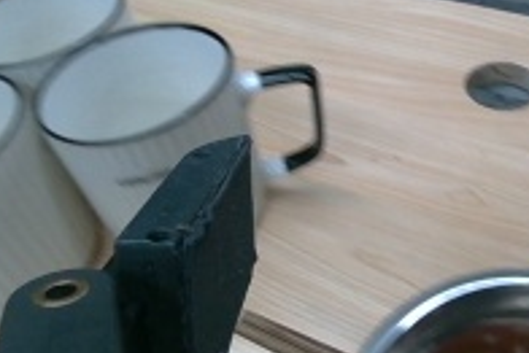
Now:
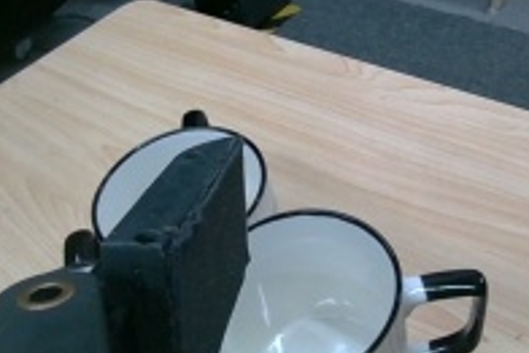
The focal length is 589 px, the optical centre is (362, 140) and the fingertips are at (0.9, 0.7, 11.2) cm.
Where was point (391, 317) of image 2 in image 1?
[216, 88]
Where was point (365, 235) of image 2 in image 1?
[206, 38]
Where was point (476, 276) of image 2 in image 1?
[308, 68]
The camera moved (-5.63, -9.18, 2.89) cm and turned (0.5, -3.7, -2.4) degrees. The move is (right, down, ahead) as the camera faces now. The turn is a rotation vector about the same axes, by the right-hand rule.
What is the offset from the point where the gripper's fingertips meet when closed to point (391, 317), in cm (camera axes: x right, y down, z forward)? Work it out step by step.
Same point in image 1: (216, 88)
Lens distortion: small
With the camera's turn undone = (216, 88) rotated by (-0.5, 3.7, 2.4) degrees = (258, 89)
Shift in y = 89 - 317 = -228 px
Pixels from centre = 89 - 140 = -51 px
Depth = (focal length · move down - pixels from centre · move ahead) / shift = (589 · (-9.18) - (-51) · 2.89) / (-228) = (-5407.02 - (-147.39)) / (-228) = -5259.63 / (-228) = 23.1 cm
Right of the camera = (x - centre x) · depth / focal length = (391 - 362) · 23.1 / 589 = 1.1 cm
Down from the camera = (y - centre y) · depth / focal length = (317 - 140) · 23.1 / 589 = 6.9 cm
Offset = (right, down, depth) - fingertips = (1.1, 6.9, 23.1) - (0.9, 0.7, 11.2) = (0.2, 6.2, 11.9) cm
Would the fingertips close on that exact spot? no
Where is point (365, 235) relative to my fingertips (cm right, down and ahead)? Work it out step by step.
Same point in image 1: (206, 38)
Lens distortion: small
With the camera's turn undone = (206, 38) rotated by (-0.5, 3.7, 2.4) degrees = (250, 39)
Shift in y = 39 - 235 = -196 px
Pixels from centre = 39 - 140 = -101 px
Depth = (focal length · move down - pixels from centre · move ahead) / shift = (589 · (-9.18) - (-101) · 2.89) / (-196) = (-5407.02 - (-291.89)) / (-196) = -5115.13 / (-196) = 26.1 cm
Right of the camera = (x - centre x) · depth / focal length = (365 - 362) · 26.1 / 589 = 0.1 cm
Down from the camera = (y - centre y) · depth / focal length = (235 - 140) · 26.1 / 589 = 4.2 cm
Offset = (right, down, depth) - fingertips = (0.1, 4.2, 26.1) - (0.9, 0.7, 11.2) = (-0.8, 3.5, 14.9) cm
Would the fingertips close on that exact spot? no
